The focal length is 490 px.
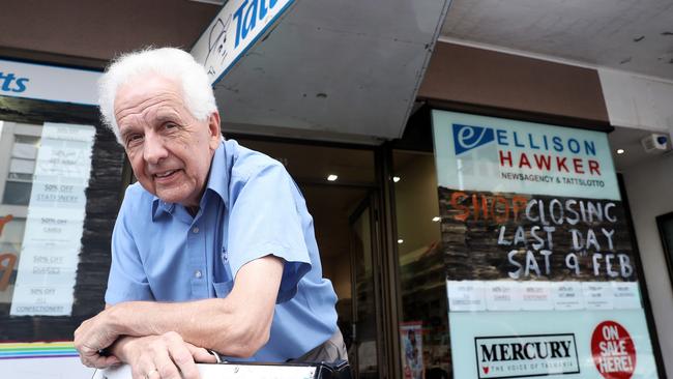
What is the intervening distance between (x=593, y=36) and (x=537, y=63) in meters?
0.47

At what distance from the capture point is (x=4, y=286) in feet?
9.21

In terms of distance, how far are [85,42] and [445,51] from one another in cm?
267

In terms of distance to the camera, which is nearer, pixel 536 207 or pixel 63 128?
pixel 63 128

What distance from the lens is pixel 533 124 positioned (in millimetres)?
4230

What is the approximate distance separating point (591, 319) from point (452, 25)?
2526mm

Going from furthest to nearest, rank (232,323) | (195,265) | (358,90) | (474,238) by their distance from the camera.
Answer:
(474,238) > (358,90) > (195,265) > (232,323)

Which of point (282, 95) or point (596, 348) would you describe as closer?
point (282, 95)

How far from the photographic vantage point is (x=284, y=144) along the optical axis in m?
3.88

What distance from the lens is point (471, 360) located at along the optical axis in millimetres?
3408

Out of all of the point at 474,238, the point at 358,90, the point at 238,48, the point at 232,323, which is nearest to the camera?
the point at 232,323

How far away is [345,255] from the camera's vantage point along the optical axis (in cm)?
462

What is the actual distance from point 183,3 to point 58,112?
3.72ft

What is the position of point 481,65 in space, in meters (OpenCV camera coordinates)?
(1.22, -1.04, 4.14)

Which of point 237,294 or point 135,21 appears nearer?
point 237,294

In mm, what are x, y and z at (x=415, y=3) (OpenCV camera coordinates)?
(395, -927, 2467)

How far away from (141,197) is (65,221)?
7.02 ft

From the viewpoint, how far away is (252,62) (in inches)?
108

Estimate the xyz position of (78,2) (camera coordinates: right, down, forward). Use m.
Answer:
(-1.71, -1.24, 3.28)

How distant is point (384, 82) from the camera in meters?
3.07

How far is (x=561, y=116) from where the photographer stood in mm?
4285

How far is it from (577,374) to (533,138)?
6.15 feet

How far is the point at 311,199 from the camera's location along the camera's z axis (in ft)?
13.9
